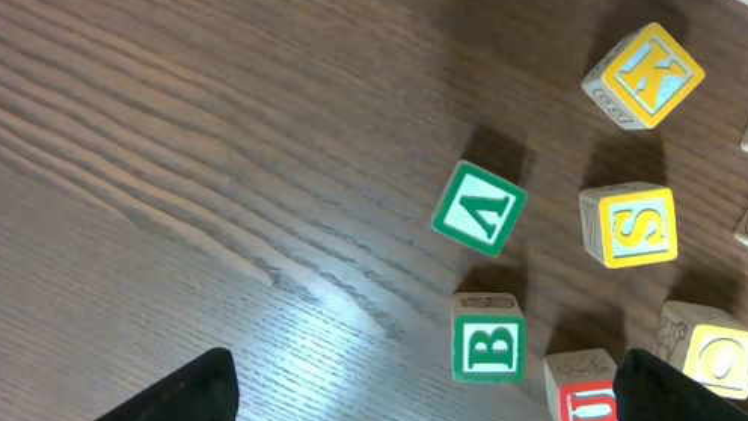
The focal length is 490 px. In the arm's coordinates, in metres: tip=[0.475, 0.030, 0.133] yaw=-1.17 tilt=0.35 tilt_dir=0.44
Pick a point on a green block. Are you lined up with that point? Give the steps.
Green block: at (481, 204)
Spot straight below the gripper: (424, 245)
Gap right in the image ~ 0.024 m
Gap up in the image ~ 0.023 m
Image right, in the arm's axes = (cos(yaw), sin(yaw)) = (cos(-1.17), sin(-1.17)) = (0.390, -0.921)
Image up, in the arm's axes = (-sin(yaw), cos(yaw)) = (0.921, 0.390)
Move = gap right * image right + gap up * image up = 0.024 * (0.390, -0.921) + 0.023 * (0.921, 0.390) = (0.031, -0.013) m
New position = tip + move = (0.475, 0.030) + (0.031, -0.013) = (0.506, 0.017) m
Length of the move = sqrt(0.031**2 + (-0.013)**2) = 0.034 m
Lined up (within 0.02 m)? 0.034 >= 0.02, so no
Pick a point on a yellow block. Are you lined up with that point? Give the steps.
Yellow block: at (652, 76)
Spot straight below the gripper: (424, 245)
Gap right in the image ~ 0.089 m
Gap up in the image ~ 0.074 m
Image right, in the arm's axes = (cos(yaw), sin(yaw)) = (cos(-1.17), sin(-1.17)) = (0.390, -0.921)
Image up, in the arm's axes = (-sin(yaw), cos(yaw)) = (0.921, 0.390)
Move = gap right * image right + gap up * image up = 0.089 * (0.390, -0.921) + 0.074 * (0.921, 0.390) = (0.103, -0.053) m
New position = tip + move = (0.475, 0.030) + (0.103, -0.053) = (0.578, -0.023) m
Length of the move = sqrt(0.103**2 + (-0.053)**2) = 0.116 m
Lined up (within 0.02 m)? 0.116 >= 0.02, so no
